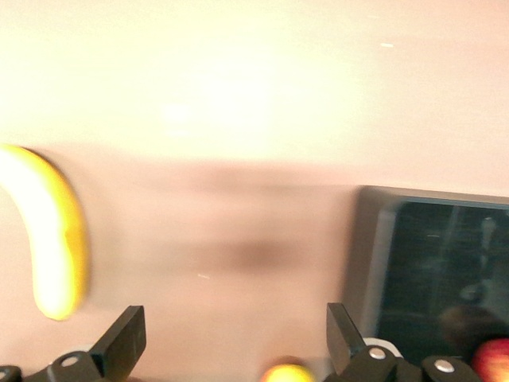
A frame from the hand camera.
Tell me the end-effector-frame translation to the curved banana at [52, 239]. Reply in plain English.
Roughly 18.3 cm to the left, 0.9 cm up and 12.5 cm forward.

